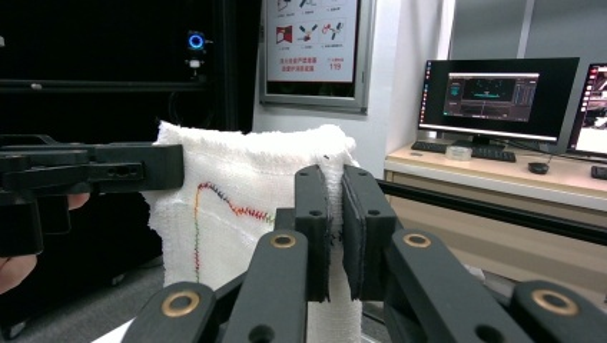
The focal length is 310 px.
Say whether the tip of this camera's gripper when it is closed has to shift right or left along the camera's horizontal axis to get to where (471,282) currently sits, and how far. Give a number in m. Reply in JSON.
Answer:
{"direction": "right", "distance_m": 0.022}

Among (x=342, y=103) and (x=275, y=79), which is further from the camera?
(x=275, y=79)

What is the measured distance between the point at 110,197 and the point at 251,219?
5.266 ft

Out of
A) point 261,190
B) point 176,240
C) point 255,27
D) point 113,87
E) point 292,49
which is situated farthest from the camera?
point 292,49

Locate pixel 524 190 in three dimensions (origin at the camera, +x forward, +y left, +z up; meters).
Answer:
(1.083, -0.777, -0.069)

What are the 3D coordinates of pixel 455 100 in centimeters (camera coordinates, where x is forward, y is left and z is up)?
(154.4, -76.2, 35.2)

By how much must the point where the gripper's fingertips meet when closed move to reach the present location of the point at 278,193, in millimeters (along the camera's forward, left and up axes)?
(18, 19, -3)

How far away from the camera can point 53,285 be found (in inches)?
53.76

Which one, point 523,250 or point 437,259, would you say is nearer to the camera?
point 437,259

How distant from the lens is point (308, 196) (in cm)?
8.7

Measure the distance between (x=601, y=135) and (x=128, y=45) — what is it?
6.231ft

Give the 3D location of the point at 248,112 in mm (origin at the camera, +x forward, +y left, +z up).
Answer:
(1532, 268, 291)

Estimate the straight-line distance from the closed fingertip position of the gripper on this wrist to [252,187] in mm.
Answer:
45

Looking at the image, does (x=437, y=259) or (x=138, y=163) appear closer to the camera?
(x=437, y=259)

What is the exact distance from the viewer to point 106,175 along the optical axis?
0.504 feet

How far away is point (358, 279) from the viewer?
0.268 feet

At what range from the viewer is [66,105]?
1.11m

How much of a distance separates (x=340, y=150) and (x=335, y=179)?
0.41 inches

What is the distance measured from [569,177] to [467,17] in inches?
40.03

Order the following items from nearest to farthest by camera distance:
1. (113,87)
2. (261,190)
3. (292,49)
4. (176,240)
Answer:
(261,190), (176,240), (113,87), (292,49)

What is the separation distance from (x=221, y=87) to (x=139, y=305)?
110.9 centimetres

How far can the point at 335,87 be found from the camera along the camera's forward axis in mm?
1437

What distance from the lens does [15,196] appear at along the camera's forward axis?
13.0 cm

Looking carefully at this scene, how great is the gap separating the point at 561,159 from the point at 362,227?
168.3 centimetres

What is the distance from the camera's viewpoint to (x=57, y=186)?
0.473 feet

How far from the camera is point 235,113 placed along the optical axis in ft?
4.94

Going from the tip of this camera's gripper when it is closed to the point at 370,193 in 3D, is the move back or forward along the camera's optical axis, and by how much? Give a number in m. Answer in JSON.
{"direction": "back", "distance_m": 0.023}
